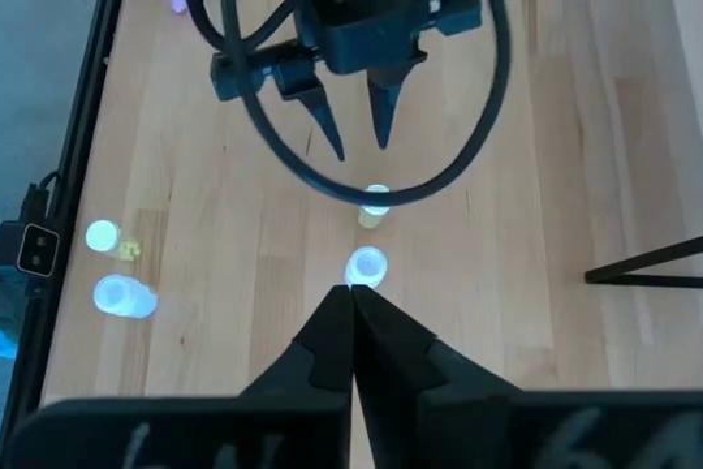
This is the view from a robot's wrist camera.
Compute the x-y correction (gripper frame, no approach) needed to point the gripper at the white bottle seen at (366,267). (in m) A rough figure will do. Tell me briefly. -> Shift 0.03 metres right and 0.10 metres down.
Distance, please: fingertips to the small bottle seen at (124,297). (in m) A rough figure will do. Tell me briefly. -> Close to 0.29 metres.
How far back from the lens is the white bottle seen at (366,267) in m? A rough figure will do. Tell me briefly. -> Around 0.35 metres.
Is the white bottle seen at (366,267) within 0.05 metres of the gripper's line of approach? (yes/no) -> no
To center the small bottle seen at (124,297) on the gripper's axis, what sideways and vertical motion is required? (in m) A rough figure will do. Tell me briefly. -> Move 0.17 metres left and 0.12 metres down.
